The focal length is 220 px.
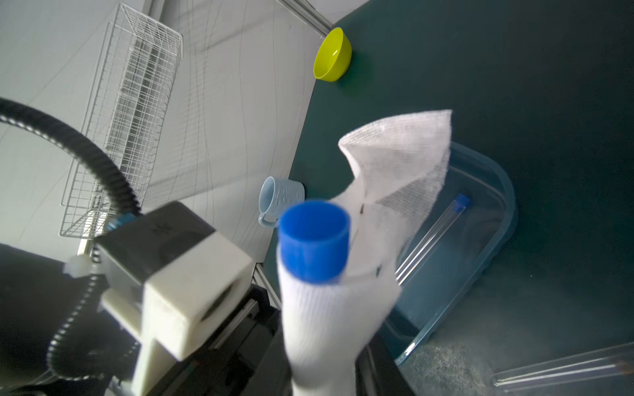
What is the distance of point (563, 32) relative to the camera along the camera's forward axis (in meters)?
0.232

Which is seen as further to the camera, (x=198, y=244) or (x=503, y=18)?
(x=503, y=18)

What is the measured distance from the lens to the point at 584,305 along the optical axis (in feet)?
0.596

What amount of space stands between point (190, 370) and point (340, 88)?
563 millimetres

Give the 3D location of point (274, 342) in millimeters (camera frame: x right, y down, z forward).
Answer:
(-17, 48, 77)

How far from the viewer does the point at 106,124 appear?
1.496ft

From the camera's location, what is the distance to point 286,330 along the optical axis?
0.069 m

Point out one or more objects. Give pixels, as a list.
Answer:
- white cloth [394, 164]

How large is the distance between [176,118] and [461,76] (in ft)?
1.939

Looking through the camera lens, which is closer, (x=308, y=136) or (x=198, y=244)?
(x=198, y=244)

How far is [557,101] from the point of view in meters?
0.224

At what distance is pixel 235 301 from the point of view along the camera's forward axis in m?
0.100

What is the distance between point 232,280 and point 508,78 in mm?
351

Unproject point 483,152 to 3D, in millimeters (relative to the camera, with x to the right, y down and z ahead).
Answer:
(193, -46, 267)

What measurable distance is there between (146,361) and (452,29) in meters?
0.473

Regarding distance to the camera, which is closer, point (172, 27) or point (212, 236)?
point (212, 236)

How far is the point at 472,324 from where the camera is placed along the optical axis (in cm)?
23.7

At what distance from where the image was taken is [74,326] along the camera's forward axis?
111 mm
